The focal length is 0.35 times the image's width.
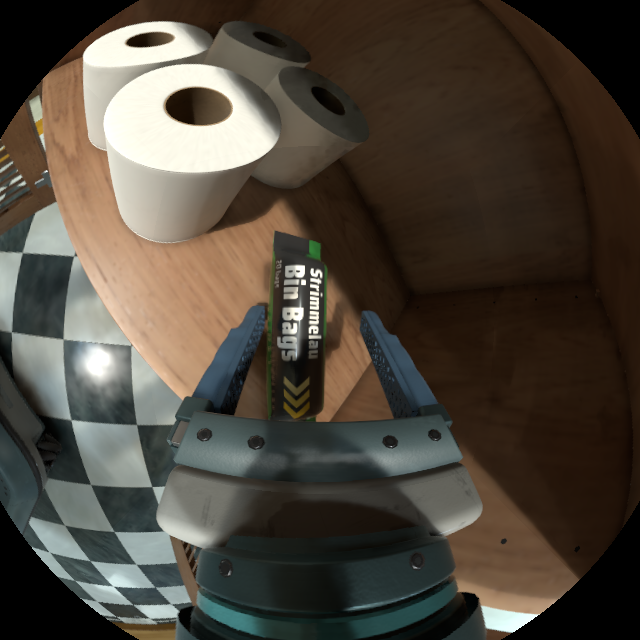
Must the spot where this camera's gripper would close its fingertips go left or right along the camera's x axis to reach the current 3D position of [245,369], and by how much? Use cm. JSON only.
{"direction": "left", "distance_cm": 3.4}

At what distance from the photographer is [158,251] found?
0.140 meters

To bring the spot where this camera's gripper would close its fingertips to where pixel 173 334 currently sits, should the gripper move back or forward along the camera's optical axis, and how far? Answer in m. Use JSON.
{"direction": "back", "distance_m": 0.019}

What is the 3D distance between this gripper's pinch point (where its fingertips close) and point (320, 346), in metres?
0.025

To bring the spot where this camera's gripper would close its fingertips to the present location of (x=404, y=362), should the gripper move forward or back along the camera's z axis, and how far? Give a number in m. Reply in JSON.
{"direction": "back", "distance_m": 0.061}

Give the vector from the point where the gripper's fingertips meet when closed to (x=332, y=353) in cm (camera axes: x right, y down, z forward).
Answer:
(2.0, 4.0, 8.6)

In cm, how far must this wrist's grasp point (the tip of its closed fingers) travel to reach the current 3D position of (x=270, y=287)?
4.8

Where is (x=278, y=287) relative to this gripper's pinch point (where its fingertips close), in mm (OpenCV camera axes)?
(-28, -24, 5)

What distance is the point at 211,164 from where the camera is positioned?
79mm

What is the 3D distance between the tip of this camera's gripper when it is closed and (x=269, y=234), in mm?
103

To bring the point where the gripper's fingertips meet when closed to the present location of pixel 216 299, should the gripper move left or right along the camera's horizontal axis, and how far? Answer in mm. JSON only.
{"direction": "left", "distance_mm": 82}

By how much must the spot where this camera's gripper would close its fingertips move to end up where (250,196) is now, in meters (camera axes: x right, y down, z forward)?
(-0.065, -0.123, 0.024)

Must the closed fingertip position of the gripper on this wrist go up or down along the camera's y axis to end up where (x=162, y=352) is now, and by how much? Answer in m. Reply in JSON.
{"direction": "down", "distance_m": 0.027}

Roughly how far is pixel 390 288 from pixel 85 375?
0.731 metres

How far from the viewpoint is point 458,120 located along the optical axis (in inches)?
5.75

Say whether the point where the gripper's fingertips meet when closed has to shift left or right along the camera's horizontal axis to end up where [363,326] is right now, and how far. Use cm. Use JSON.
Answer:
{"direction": "right", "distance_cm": 3.7}

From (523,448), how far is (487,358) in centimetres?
10.9

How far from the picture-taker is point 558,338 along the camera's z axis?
0.445 feet

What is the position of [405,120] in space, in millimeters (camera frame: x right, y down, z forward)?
(108, -253, 184)

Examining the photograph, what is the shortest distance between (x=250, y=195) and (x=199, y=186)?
12.0 centimetres
